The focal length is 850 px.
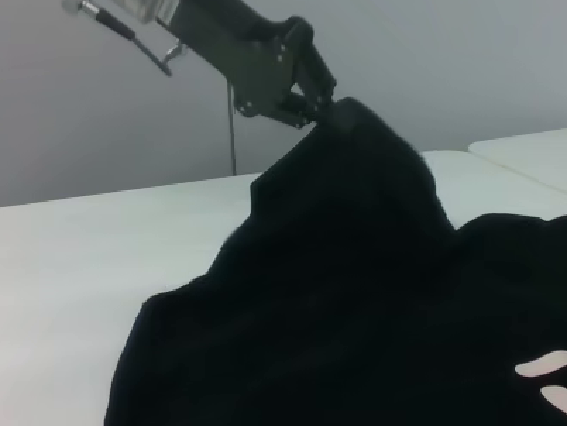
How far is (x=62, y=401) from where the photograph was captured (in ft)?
1.40

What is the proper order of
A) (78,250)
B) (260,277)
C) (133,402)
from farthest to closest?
(78,250)
(260,277)
(133,402)

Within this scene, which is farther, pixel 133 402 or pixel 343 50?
pixel 343 50

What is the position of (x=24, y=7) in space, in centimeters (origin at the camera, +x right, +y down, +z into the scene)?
(-22.6, -18.0, 76.9)

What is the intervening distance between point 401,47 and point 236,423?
0.56 meters

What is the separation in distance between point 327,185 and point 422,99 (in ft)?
1.29

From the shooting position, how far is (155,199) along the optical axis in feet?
2.41

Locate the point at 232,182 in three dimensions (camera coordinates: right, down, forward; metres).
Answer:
(-0.046, -0.027, 0.773)

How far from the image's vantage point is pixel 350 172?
522 millimetres

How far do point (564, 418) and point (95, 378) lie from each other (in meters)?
0.23

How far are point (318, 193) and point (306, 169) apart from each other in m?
0.02

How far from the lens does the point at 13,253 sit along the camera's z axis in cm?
62.6

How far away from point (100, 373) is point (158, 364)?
33 millimetres

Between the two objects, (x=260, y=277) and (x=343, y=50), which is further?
(x=343, y=50)

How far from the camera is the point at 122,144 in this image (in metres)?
0.84

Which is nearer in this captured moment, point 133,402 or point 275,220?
point 133,402

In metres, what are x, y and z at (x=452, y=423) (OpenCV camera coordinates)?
(0.075, 0.095, 0.381)

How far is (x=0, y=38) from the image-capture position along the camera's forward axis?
2.564 ft

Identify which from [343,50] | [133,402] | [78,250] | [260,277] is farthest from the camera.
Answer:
[343,50]

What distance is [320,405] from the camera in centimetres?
39.9

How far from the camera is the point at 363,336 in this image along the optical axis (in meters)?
0.46

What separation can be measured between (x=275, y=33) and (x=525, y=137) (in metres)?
0.47

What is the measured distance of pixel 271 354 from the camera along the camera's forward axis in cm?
44.7
